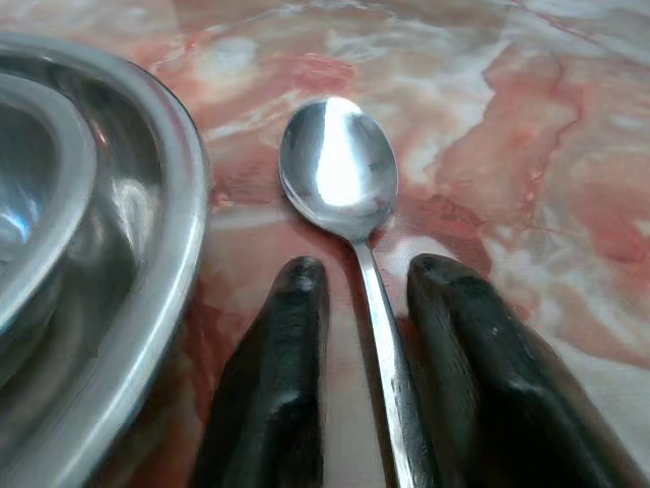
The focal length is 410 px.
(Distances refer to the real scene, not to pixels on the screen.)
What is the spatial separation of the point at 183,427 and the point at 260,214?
0.206 feet

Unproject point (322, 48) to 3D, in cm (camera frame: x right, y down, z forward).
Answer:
(-0.1, -9.9, 21.1)

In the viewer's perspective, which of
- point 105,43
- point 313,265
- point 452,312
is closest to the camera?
point 452,312

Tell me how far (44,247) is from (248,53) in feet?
0.522

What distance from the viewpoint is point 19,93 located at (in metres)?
0.113

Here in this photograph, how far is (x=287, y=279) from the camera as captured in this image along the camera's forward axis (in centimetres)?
9.4

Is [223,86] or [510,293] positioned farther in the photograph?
[223,86]

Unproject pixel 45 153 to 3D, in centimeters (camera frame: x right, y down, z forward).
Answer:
(-7.5, -2.4, 11.0)

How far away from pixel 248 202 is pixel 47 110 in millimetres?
59

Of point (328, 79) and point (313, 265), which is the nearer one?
point (313, 265)

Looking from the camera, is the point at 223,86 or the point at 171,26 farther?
the point at 171,26

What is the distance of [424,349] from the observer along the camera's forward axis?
89 millimetres

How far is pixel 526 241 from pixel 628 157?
0.224 ft

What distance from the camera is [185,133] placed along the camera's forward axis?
9.7 cm

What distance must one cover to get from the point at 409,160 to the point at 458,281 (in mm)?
66

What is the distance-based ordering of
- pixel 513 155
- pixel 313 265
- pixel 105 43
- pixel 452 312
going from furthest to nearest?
1. pixel 105 43
2. pixel 513 155
3. pixel 313 265
4. pixel 452 312

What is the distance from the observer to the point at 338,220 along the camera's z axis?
0.129 m

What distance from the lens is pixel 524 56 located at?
21.2 cm

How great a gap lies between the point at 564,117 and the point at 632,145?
1.07 inches

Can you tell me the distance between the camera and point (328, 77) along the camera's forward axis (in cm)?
18.7

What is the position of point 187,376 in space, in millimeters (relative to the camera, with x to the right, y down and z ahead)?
(-30, 30, 91)

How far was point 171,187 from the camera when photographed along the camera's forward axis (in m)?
0.083

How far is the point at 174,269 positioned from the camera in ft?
0.233
